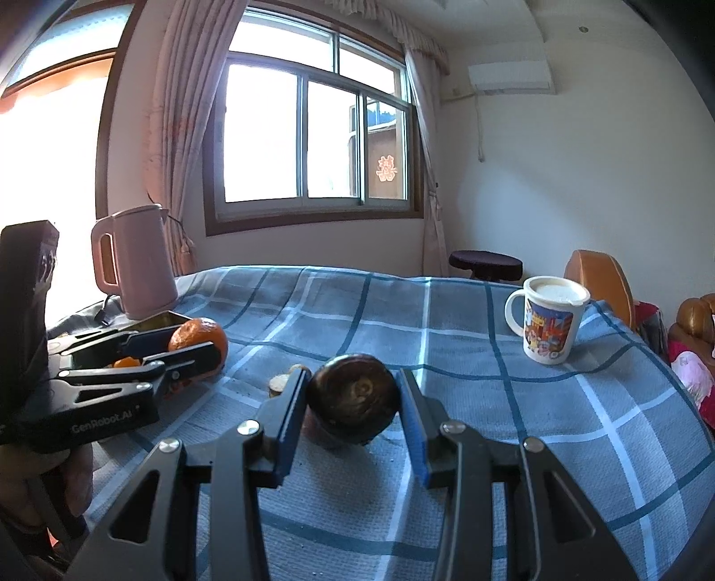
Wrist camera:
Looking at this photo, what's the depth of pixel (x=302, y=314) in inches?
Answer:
17.3 inches
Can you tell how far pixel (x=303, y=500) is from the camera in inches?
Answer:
6.0 inches
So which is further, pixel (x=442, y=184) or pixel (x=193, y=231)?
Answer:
Pixel (x=442, y=184)
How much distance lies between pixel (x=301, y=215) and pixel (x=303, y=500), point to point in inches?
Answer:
61.1 inches
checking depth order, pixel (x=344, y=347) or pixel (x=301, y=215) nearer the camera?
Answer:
Pixel (x=344, y=347)
